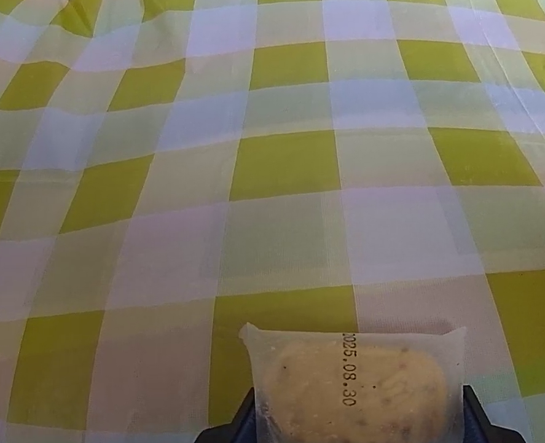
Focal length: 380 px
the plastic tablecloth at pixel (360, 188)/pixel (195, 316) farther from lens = The plastic tablecloth at pixel (360, 188).
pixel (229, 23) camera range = 12 inches.
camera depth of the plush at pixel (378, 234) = Plush not found.
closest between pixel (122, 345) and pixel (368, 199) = Pixel (122, 345).
